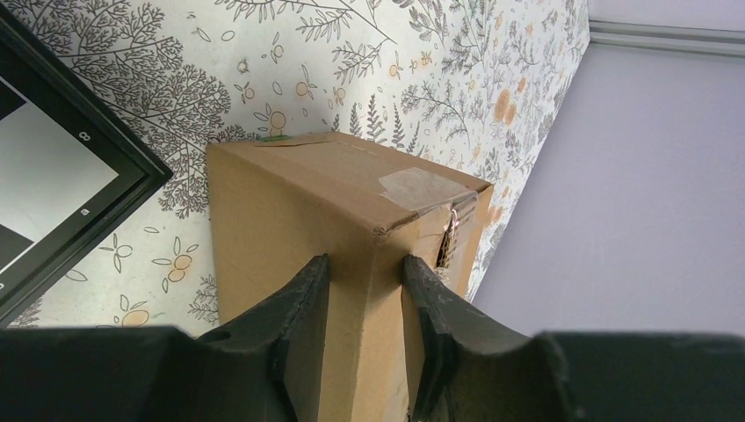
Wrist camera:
> Checking alignment with the box near column 319, row 193: does the arm go left or right?
left
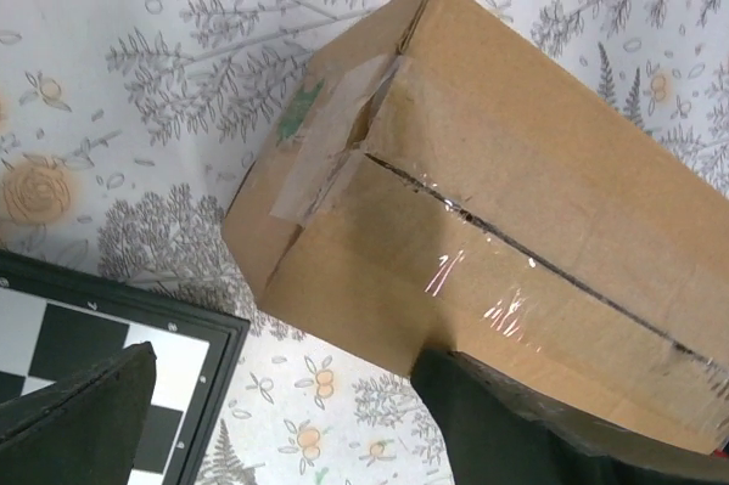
> Checking alignment with the box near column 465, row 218: does the arm go left or right?
right
